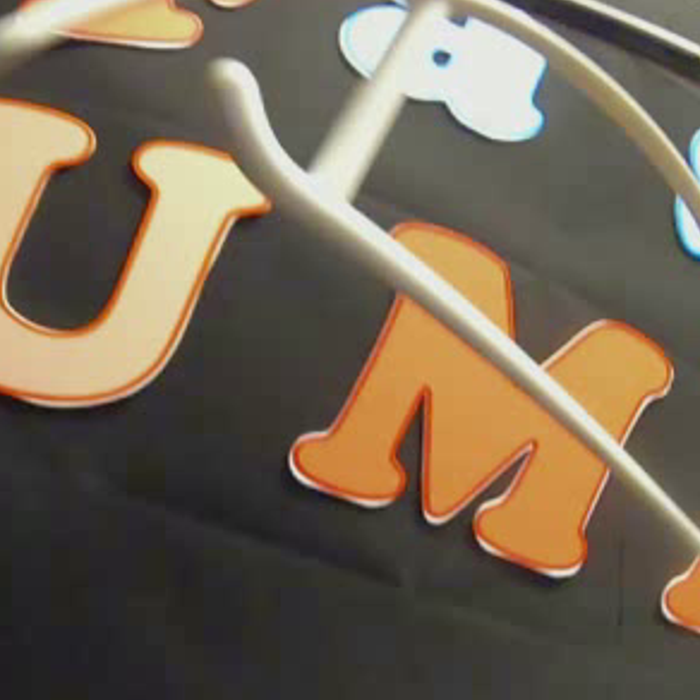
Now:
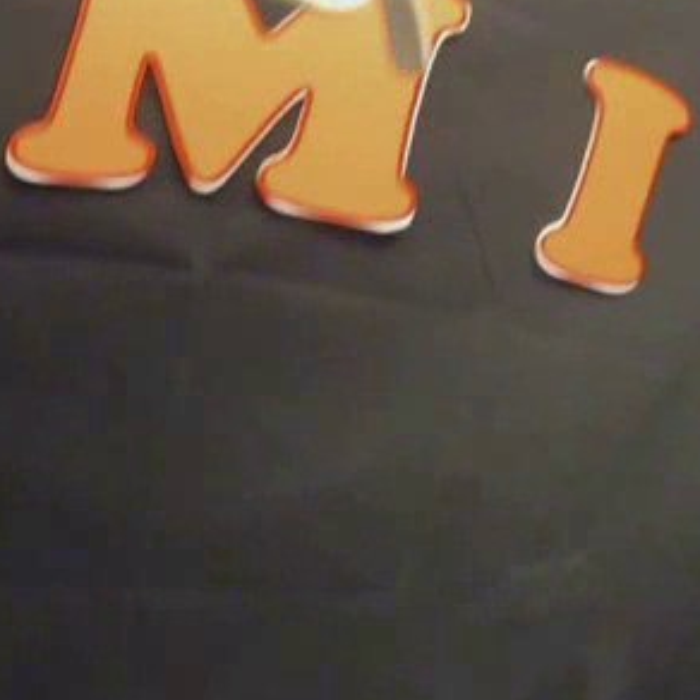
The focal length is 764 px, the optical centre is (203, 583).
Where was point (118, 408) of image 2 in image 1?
[307, 683]
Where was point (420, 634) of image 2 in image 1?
out of view
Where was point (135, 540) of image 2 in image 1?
out of view
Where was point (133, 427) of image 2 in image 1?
out of view
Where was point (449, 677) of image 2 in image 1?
out of view
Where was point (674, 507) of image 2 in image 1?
out of view
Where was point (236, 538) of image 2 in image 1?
out of view
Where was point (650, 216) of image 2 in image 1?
out of view
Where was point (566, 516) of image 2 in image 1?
out of view
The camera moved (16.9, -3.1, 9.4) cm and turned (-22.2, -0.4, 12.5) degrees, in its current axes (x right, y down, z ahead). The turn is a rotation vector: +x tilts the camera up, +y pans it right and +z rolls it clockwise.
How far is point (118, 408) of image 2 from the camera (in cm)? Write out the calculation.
Same point in image 1: (307, 683)
Lens distortion: too large to triangulate
Estimated depth ~ 63.1 cm
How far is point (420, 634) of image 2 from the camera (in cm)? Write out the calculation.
Same point in image 1: out of view, so can't triangulate
Estimated depth ~ 81.8 cm
